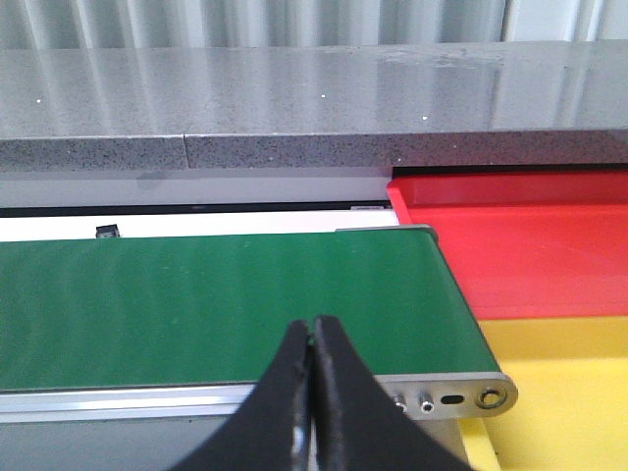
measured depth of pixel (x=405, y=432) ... 2.7 in
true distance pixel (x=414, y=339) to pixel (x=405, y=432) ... 8.1 in
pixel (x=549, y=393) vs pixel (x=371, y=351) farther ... pixel (x=549, y=393)
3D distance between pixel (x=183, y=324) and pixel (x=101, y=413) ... 2.4 in
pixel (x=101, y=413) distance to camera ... 9.6 in
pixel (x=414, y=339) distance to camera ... 10.5 in
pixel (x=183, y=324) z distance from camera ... 11.2 in
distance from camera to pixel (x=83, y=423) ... 9.8 in
